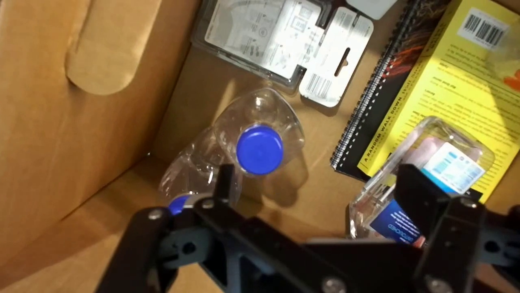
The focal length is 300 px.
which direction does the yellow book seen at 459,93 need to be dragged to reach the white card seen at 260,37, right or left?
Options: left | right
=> left
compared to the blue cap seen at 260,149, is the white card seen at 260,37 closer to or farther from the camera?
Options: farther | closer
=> farther
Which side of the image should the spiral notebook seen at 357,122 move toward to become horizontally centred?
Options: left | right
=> left
